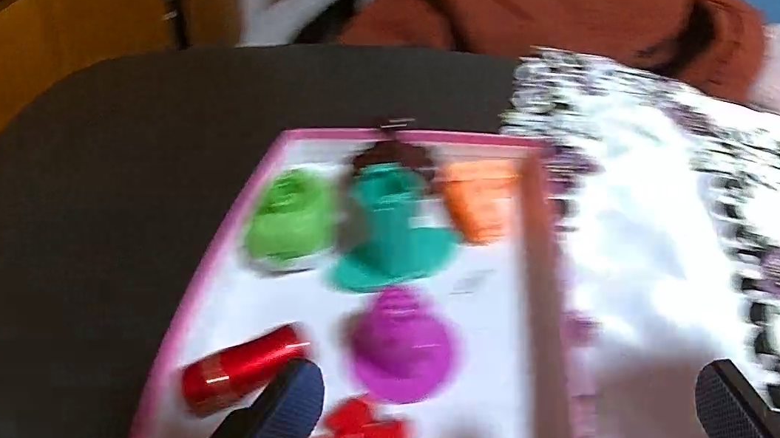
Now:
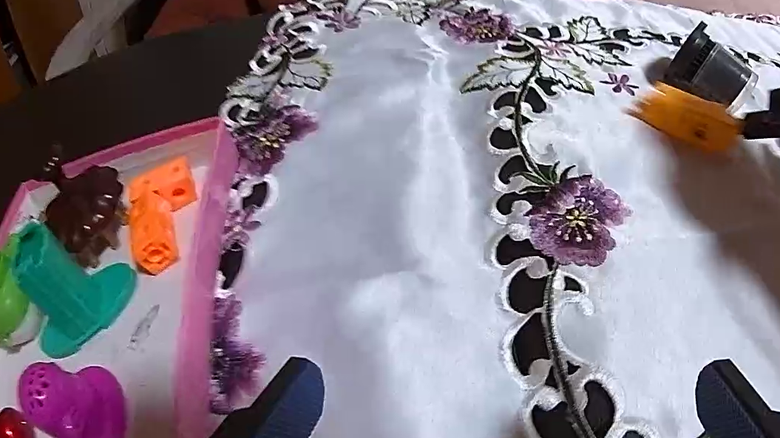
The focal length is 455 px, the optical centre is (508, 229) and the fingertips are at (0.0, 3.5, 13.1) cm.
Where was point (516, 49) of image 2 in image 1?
[722, 145]
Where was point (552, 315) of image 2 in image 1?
[771, 328]
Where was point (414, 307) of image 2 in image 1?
[693, 308]
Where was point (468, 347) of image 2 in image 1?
[728, 339]
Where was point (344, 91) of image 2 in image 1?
[610, 146]
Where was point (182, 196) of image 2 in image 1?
[503, 191]
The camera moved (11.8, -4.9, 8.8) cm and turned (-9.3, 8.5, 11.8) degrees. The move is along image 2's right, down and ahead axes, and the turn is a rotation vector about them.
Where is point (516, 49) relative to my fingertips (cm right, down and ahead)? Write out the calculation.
In image 1: (722, 145)
Lens distortion: too large to triangulate
Depth ≈ 33.2 cm
Right of the camera ≈ 0.6 cm
Down from the camera ≈ -13.9 cm
Offset = (right, down, depth) - fingertips = (0.6, -13.9, 33.2) - (0.0, 3.5, 13.1) = (0.6, -17.4, 20.1) cm
Between the fingers? no
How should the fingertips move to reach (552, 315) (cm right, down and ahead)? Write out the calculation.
In image 1: (771, 328)
Lens distortion: too large to triangulate
Depth ≈ 19.4 cm
Right of the camera = (x - centre x) * depth / focal length = (552 - 508) * 19.4 / 455 = 1.9 cm
Down from the camera = (y - centre y) * depth / focal length = (315 - 229) * 19.4 / 455 = 3.7 cm
Offset = (right, down, depth) - fingertips = (1.9, 3.7, 19.4) - (0.0, 3.5, 13.1) = (1.9, 0.2, 6.3) cm
Between the fingers? no
